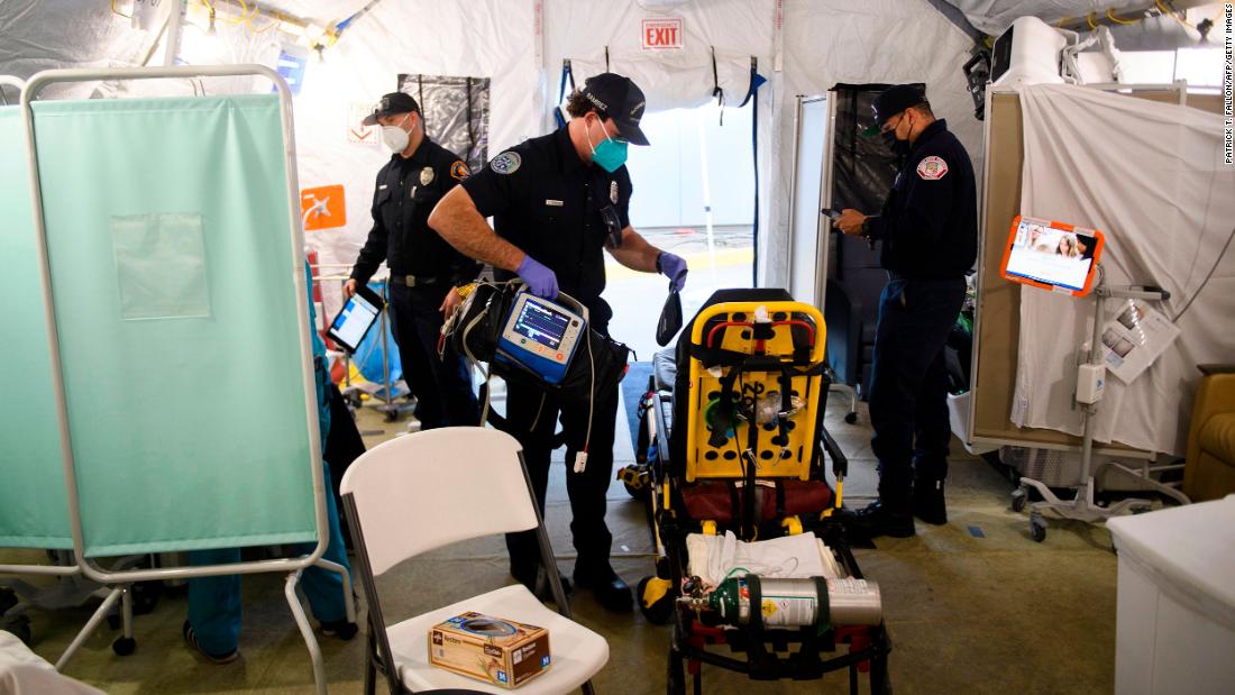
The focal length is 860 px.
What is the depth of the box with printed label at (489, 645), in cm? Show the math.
Endpoints: (427, 636), (551, 665)
Physical size ~ 25.5 cm
Apparent size = sqrt((551 - 427)**2 + (665 - 636)**2) = 127 px
Depth = focal length * physical size / apparent size = 860 * 25.5 / 127 = 172.7 cm
